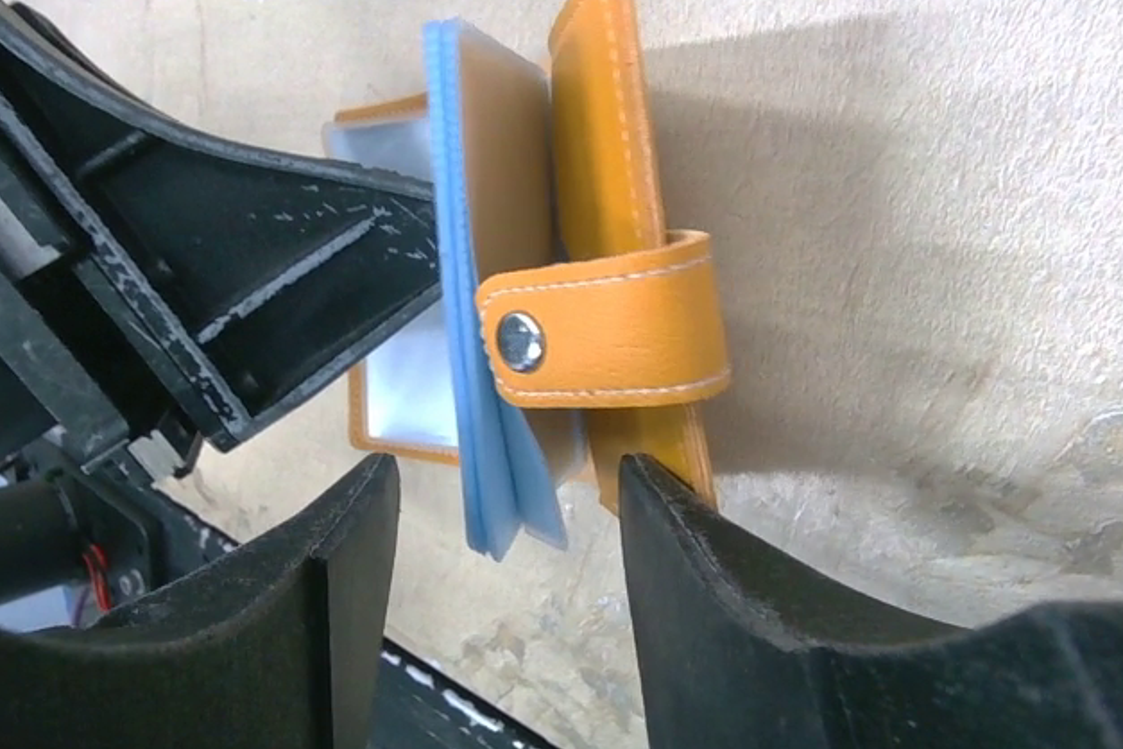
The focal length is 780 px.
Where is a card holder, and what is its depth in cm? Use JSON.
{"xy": [582, 350], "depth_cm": 11.8}
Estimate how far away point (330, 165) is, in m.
0.168
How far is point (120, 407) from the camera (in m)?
0.149
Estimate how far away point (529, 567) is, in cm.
22.4
